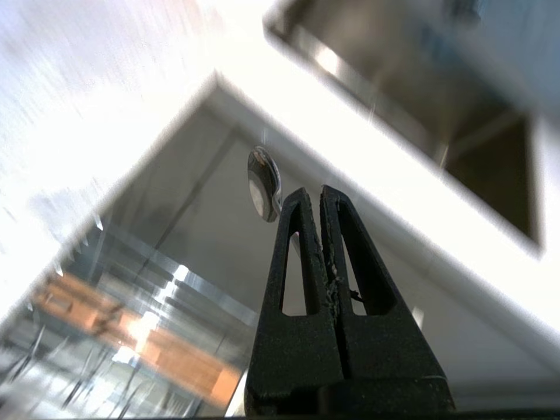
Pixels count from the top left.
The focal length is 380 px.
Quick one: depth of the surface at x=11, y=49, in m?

Looks like 0.314 m.

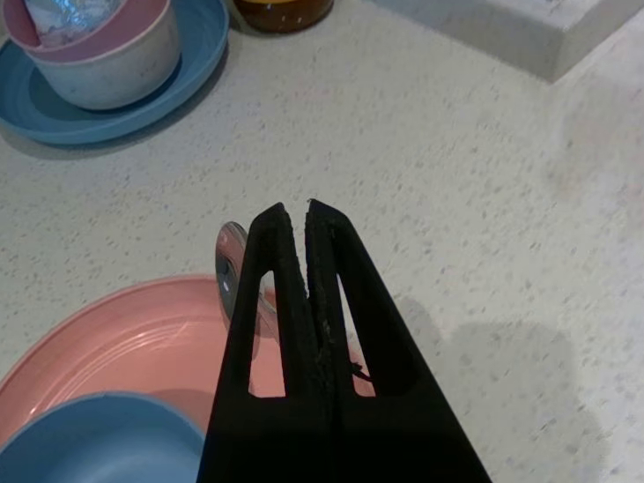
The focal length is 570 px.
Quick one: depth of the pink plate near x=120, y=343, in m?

Looks like 0.304 m.

